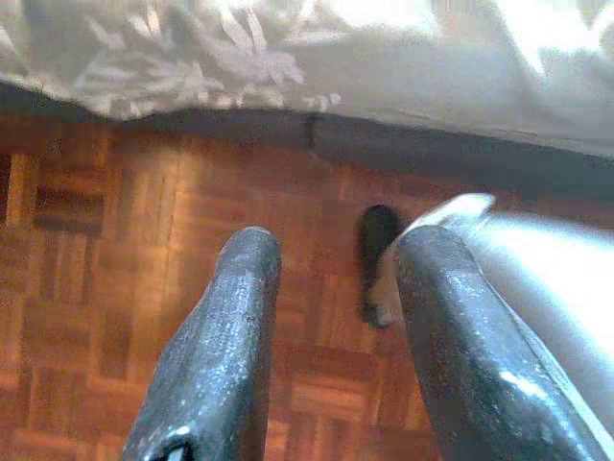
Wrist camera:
Q1. Hey, which is nearer the camera, the point at 104,292 or the point at 231,339?
A1. the point at 231,339

Q2. So how far away from us is the point at 35,318 in this picture? (in centimetres)
A2. 77.1 centimetres

Q3. How far away does the point at 163,184 sit from the point where this was shot? (in centimetres)
A3. 71.7 centimetres

Q4. How far is the point at 461,339 from where the picture was taken? (in centimetres)
A4. 6.2 centimetres

